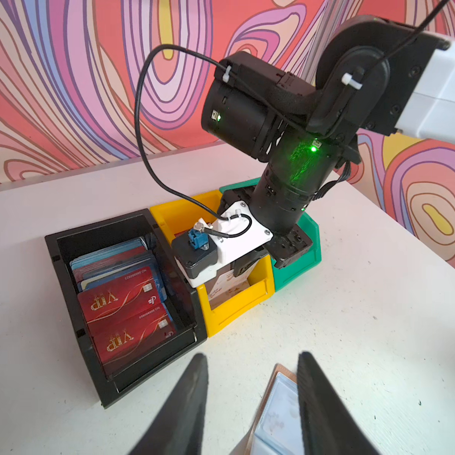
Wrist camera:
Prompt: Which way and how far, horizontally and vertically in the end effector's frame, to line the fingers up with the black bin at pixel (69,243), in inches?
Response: 8.9 inches left / 2.9 inches down

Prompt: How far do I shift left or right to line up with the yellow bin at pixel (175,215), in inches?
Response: 4.7 inches left

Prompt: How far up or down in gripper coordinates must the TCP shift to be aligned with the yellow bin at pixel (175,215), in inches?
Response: 3.2 inches down

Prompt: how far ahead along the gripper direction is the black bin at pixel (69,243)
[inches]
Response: 8.2 inches

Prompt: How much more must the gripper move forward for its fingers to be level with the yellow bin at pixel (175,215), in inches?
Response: 11.8 inches

